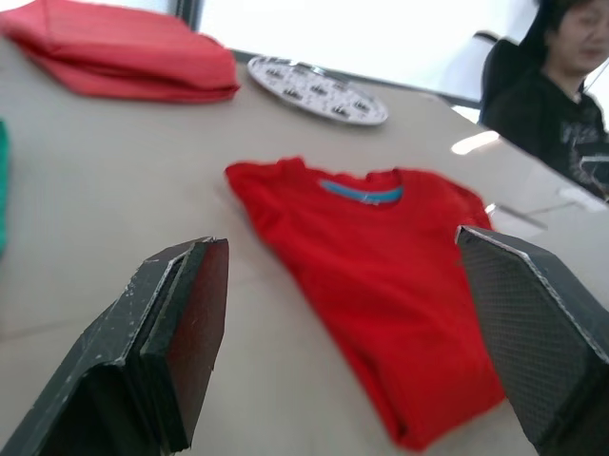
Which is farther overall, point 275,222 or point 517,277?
point 275,222

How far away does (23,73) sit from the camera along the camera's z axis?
1.210 ft

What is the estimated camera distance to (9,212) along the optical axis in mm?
225

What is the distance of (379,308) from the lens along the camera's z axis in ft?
0.787

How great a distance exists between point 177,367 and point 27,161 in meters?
0.280

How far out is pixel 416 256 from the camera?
305 mm

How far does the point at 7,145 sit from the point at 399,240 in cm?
31.1

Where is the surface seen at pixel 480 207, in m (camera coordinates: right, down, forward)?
(0.190, -0.021, 0.403)

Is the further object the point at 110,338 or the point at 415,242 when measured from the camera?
the point at 415,242

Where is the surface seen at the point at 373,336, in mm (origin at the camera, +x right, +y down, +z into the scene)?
(40, 65, 220)

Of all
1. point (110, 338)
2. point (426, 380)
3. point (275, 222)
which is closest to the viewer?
point (110, 338)

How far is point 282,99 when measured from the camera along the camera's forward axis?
54.1cm

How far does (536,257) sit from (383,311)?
17.3 centimetres

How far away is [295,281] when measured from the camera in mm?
248

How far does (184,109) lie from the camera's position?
0.414 metres

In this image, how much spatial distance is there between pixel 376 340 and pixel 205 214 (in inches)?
5.88

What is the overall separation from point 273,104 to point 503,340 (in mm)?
484

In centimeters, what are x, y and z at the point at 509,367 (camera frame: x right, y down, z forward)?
(4.1, 2.8, 7.5)

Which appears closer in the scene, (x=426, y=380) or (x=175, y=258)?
(x=175, y=258)

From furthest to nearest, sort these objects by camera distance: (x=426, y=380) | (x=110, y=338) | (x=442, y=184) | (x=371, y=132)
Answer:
(x=371, y=132) > (x=442, y=184) > (x=426, y=380) > (x=110, y=338)

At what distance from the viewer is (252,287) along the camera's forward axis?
0.766ft

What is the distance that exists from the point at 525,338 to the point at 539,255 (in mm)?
17

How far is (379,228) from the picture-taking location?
12.88 inches
